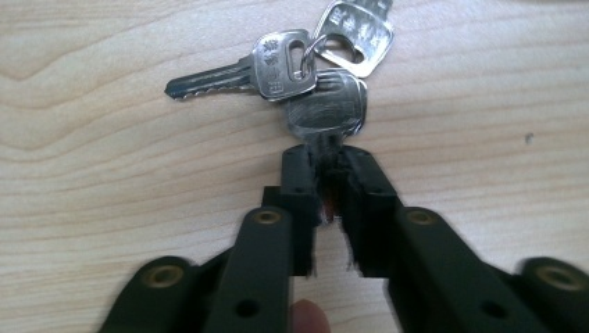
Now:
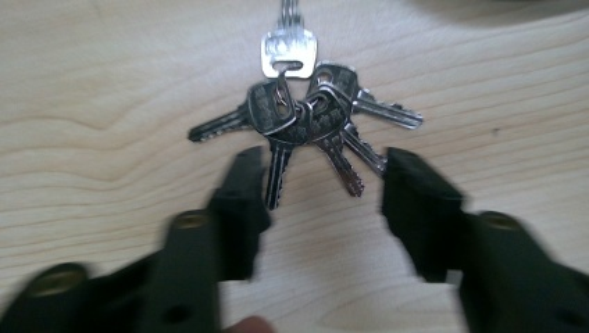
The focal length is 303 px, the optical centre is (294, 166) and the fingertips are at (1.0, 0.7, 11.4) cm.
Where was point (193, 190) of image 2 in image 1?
[140, 173]
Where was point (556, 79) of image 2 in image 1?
out of view
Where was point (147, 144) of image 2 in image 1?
[82, 107]
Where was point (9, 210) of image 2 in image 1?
out of view
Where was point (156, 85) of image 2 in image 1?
[99, 27]
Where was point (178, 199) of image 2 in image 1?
[120, 182]
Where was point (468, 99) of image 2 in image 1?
[501, 93]
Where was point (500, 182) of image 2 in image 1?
[525, 201]
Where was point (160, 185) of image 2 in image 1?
[96, 161]
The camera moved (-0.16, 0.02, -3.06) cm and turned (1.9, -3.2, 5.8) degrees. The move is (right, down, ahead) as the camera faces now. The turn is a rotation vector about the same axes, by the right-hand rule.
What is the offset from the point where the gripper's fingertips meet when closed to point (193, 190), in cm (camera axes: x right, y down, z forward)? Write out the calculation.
In image 1: (140, 173)
Lens distortion: small
Corrected for the turn = (140, 173) rotated by (-1.9, 3.2, -5.8) degrees = (162, 197)
Disparity in x = 162 - 193 = -31 px
Pixels from centre = 162 - 294 = -132 px
Depth = (focal length · move right - pixels from centre · move ahead) / disparity = (303 · (-0.16) - (-132) · (-3.06)) / (-31) = (-48.48 - 403.92) / (-31) = -452.4 / (-31) = 14.6 cm
Right of the camera = (x - centre x) · depth / focal length = (193 - 294) · 14.6 / 303 = -4.9 cm
Down from the camera = (y - centre y) · depth / focal length = (190 - 166) · 14.6 / 303 = 1.2 cm
Offset = (right, down, depth) - fingertips = (-4.9, 1.2, 14.6) - (1.0, 0.7, 11.4) = (-5.9, 0.5, 3.2) cm
Between the fingers? no
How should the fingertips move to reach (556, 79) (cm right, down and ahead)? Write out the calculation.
In image 1: out of view, so can't triangulate
Depth by eye ≈ 12.7 cm
Right of the camera = (x - centre x) · depth / focal length = (556 - 294) · 12.7 / 303 = 11.0 cm
Down from the camera = (y - centre y) · depth / focal length = (79 - 166) · 12.7 / 303 = -3.6 cm
Offset = (right, down, depth) - fingertips = (11.0, -3.6, 12.7) - (1.0, 0.7, 11.4) = (10.0, -4.3, 1.3) cm
Between the fingers? no
